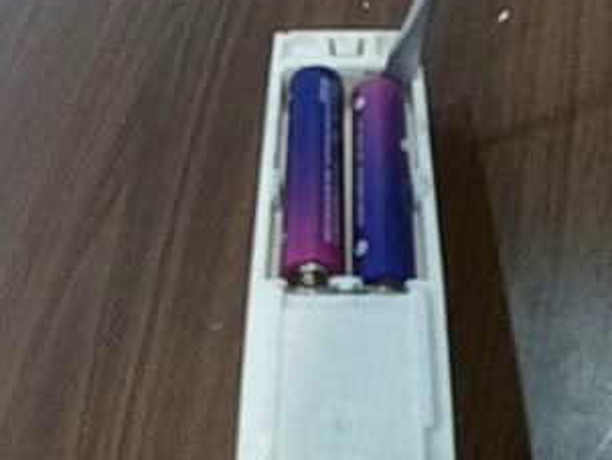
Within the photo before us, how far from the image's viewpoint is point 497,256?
127 mm

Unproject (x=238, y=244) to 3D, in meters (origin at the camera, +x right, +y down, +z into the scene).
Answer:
(-0.017, 0.004, 0.168)

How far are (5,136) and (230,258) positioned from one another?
16.6 cm

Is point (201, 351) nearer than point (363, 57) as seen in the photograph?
No

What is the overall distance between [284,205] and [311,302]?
19mm

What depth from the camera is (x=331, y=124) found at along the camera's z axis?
11.8 centimetres

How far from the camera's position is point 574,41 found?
135 millimetres

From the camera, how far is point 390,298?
0.099 meters

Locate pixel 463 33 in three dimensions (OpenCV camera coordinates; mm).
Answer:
(37, -46, 154)

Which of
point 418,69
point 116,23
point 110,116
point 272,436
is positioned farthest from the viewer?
point 116,23

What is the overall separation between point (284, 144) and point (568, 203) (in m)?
0.054

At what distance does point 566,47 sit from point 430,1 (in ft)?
0.138

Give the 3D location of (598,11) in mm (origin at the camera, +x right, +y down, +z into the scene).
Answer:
(64, -47, 134)

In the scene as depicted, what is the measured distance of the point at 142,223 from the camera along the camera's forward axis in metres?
0.194

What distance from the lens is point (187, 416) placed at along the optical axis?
0.155m

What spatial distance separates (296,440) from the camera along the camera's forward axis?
0.088 m

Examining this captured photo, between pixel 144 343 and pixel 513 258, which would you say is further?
pixel 144 343

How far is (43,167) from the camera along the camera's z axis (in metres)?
0.244

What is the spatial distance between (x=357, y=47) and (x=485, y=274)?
51 millimetres

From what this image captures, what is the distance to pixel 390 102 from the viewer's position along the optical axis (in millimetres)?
120

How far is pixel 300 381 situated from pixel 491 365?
0.143 ft

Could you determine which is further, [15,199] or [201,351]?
[15,199]

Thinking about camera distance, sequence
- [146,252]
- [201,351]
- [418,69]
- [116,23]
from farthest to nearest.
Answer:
[116,23]
[146,252]
[201,351]
[418,69]
